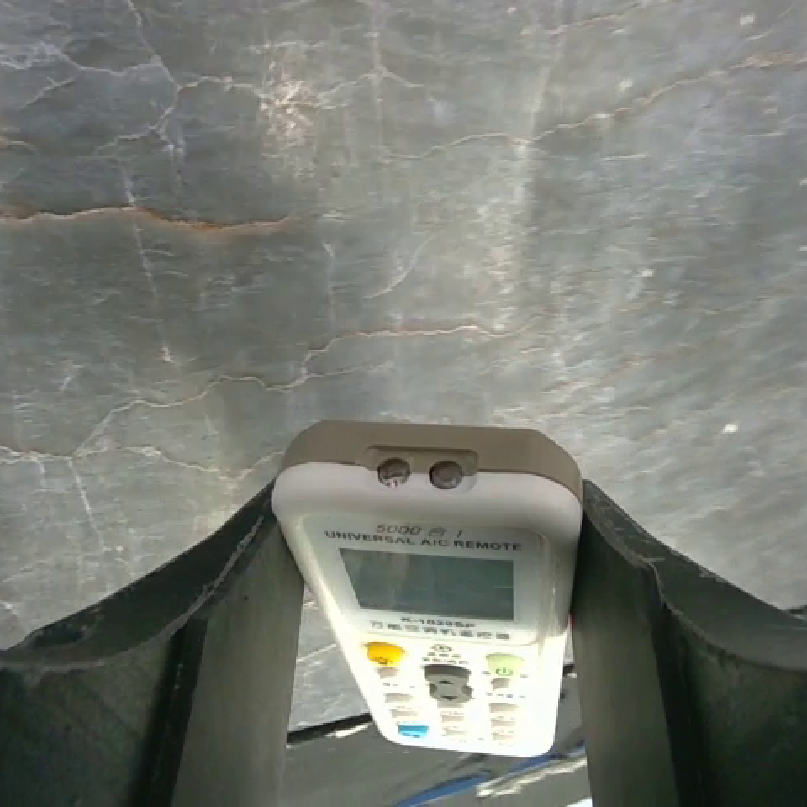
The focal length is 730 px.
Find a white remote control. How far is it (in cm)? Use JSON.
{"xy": [429, 511], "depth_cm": 10.8}
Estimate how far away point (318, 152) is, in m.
0.156
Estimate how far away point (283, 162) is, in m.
0.154
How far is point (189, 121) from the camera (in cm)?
14.1
